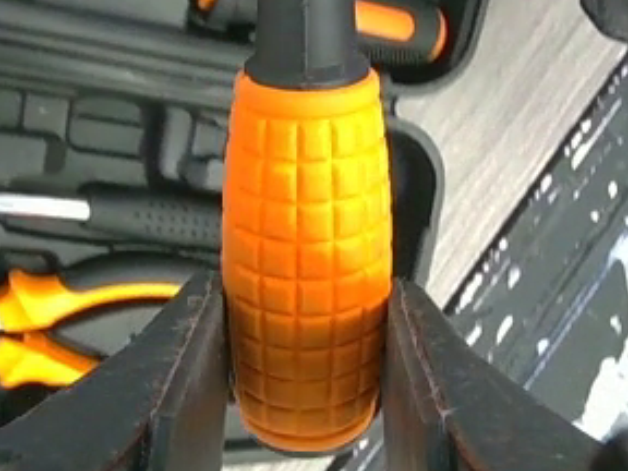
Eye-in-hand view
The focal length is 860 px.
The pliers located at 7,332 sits thirty centimetres from the camera.
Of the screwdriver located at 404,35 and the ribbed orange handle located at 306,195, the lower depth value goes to the ribbed orange handle.
